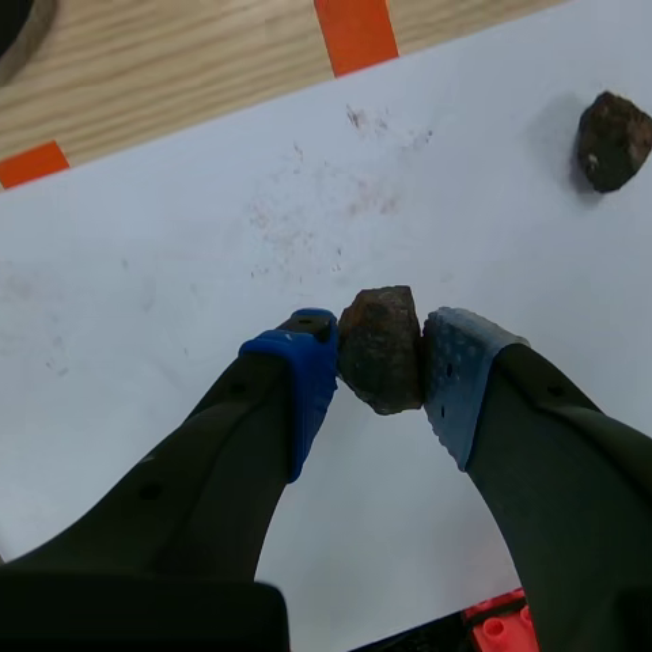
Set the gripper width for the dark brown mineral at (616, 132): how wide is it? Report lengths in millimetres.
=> 23 millimetres
